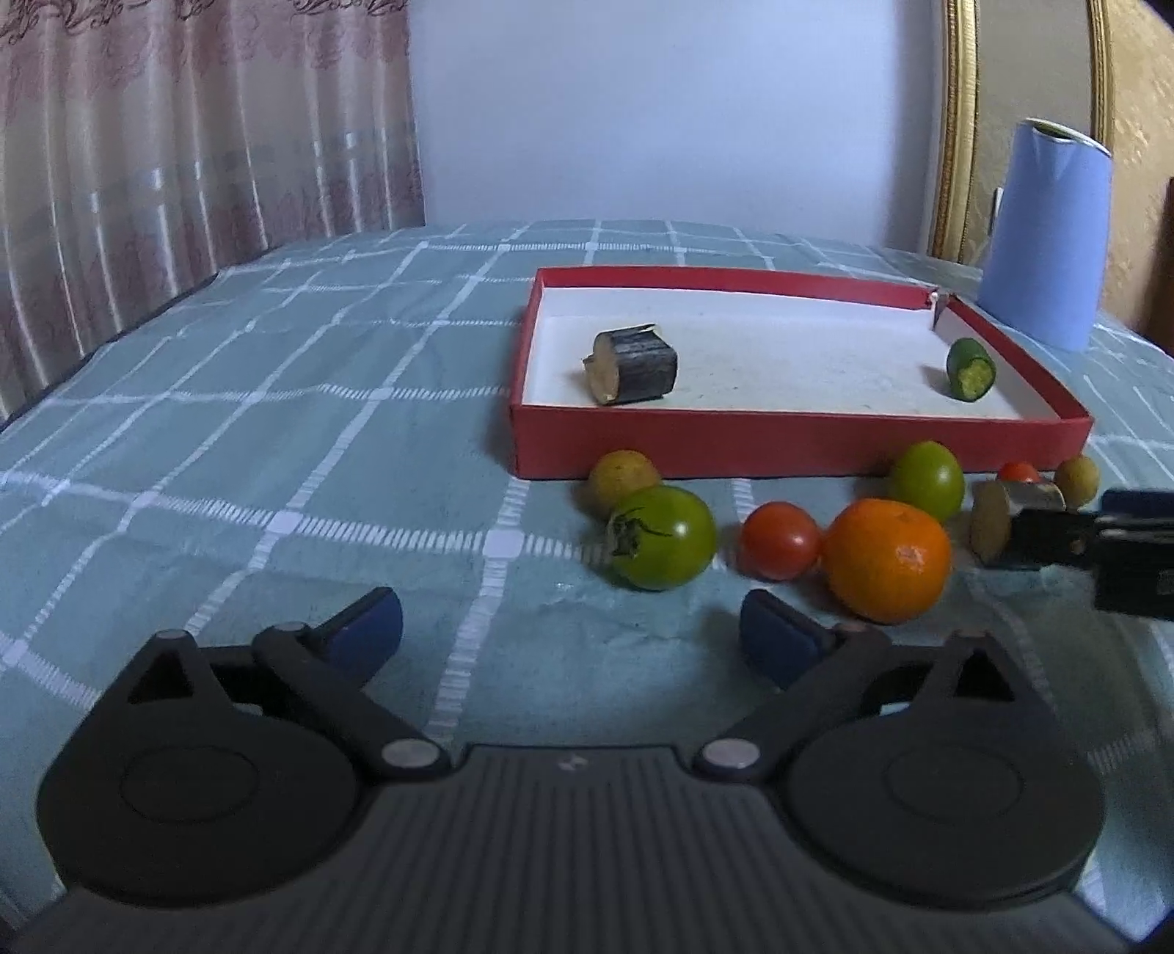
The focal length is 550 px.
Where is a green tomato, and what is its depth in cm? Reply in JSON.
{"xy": [662, 531], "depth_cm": 15.6}
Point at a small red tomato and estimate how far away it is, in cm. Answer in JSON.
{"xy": [780, 541], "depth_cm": 16.2}
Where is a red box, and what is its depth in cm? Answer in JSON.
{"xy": [833, 379], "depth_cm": 28.7}
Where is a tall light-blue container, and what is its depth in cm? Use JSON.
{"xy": [1025, 279], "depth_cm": 38.0}
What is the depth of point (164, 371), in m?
0.33
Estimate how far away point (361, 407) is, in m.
0.27
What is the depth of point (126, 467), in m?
0.22
